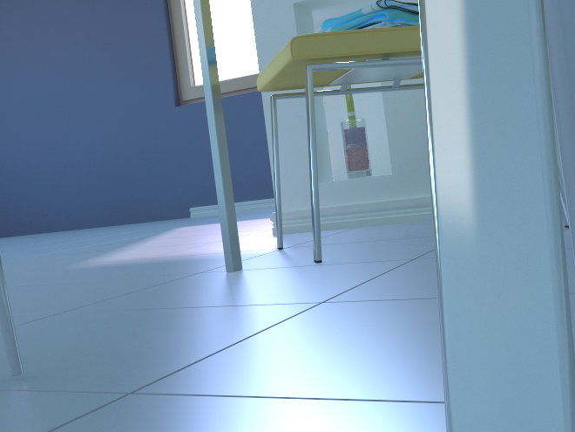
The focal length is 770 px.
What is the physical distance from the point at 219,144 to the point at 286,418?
886 millimetres

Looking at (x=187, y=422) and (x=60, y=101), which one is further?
(x=60, y=101)

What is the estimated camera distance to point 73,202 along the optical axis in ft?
17.4

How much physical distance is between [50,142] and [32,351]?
4.84 m

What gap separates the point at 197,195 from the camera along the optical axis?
486cm

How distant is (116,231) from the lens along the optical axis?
399 cm

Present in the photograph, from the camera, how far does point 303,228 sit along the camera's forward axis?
2.11m

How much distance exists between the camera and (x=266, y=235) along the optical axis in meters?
2.21

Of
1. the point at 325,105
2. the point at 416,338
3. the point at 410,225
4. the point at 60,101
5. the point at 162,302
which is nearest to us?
the point at 416,338

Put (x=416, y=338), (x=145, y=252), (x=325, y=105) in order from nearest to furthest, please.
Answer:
(x=416, y=338) < (x=145, y=252) < (x=325, y=105)

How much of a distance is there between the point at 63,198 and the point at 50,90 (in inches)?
30.2

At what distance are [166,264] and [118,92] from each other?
12.1 ft

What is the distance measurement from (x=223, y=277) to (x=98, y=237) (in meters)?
2.37

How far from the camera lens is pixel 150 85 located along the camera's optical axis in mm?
4943

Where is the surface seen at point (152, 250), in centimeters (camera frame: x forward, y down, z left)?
(215, 10, 38)

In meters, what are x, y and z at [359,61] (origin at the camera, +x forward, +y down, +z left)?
(1.29, -0.26, -0.12)

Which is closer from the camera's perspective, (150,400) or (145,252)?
(150,400)

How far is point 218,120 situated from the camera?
51.7 inches

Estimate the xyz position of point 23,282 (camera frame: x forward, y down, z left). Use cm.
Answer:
(160, 14, 56)

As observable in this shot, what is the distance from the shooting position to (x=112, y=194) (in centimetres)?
515

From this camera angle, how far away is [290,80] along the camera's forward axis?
151 cm

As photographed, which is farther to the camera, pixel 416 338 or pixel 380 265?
pixel 380 265

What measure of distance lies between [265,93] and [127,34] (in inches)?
123
